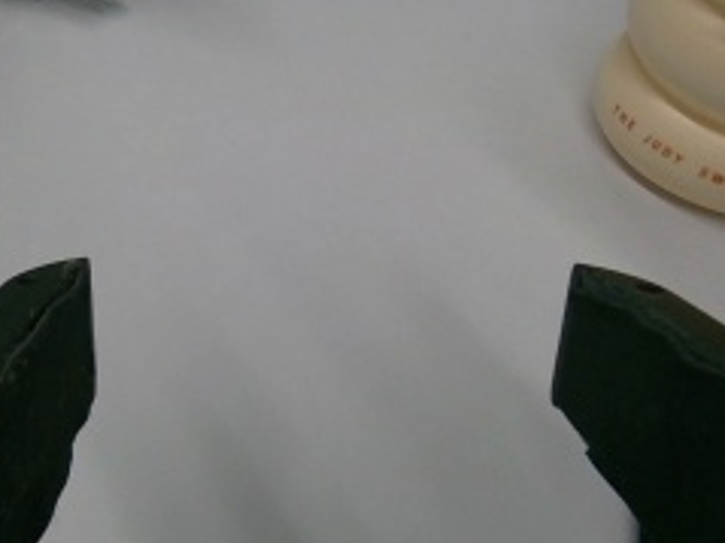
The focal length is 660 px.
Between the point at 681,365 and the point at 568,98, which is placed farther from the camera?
the point at 568,98

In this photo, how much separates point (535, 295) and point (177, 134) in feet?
0.47

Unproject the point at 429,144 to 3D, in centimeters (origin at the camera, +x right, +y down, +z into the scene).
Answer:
(2.5, -4.9, 25.8)

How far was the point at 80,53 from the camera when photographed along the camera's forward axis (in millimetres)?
280

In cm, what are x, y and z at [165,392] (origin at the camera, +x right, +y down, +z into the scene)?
(-5.6, 3.5, 18.4)

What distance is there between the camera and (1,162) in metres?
0.23

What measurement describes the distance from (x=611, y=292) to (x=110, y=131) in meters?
0.21

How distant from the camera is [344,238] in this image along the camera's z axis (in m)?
0.23

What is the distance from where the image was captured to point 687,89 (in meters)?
0.22

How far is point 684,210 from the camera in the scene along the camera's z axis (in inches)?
9.66

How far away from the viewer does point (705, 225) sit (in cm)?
24.1

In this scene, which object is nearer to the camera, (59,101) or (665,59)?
(665,59)

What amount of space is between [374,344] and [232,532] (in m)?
0.07

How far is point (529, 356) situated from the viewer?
20.3 cm

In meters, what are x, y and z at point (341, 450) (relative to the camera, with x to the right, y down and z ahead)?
(-0.006, 0.048, 0.179)

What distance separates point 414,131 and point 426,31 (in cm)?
7.2

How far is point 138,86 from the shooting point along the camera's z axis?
0.27m

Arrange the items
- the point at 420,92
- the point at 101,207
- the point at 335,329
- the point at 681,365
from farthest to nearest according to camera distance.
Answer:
the point at 420,92 > the point at 101,207 > the point at 335,329 > the point at 681,365

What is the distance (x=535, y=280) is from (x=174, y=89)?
0.533 feet

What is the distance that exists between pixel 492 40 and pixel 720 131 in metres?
0.12

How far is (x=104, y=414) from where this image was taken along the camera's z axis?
0.584 ft

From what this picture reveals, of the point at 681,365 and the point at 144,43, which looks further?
the point at 144,43

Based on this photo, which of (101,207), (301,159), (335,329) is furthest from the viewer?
(301,159)
